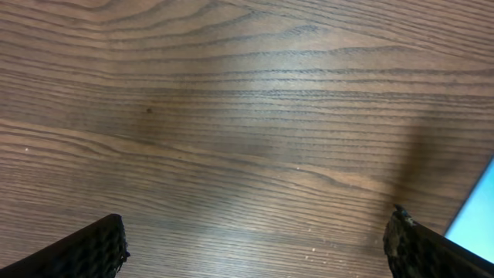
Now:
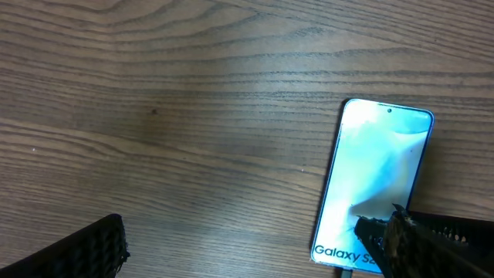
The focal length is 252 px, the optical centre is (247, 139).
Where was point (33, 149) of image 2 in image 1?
[26, 149]
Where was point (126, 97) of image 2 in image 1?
[120, 96]
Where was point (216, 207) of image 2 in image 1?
[212, 206]
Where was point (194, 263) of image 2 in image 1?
[191, 262]
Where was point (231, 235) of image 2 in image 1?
[228, 234]
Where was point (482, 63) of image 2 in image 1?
[475, 61]
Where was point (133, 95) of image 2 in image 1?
[128, 94]
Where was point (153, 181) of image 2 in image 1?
[149, 181]
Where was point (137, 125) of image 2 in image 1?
[131, 124]
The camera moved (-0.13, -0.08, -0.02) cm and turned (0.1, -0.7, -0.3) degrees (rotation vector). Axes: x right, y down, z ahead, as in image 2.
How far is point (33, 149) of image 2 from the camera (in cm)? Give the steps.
Same point in image 1: (26, 149)
Lens distortion: small
With the camera's turn undone = (26, 149) rotated by (-0.1, 0.7, 0.3) degrees = (31, 148)
Shift in x = 31 - 33 = -2 px, too small to triangulate
Estimated depth ≈ 21.0 cm
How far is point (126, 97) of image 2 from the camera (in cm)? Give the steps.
Same point in image 1: (120, 96)
Lens distortion: small
With the camera's turn undone = (120, 96) rotated by (-0.1, 0.7, 0.3) degrees = (124, 96)
Shift in x = 124 - 126 = -2 px, too small to triangulate
Estimated depth ≈ 20.7 cm
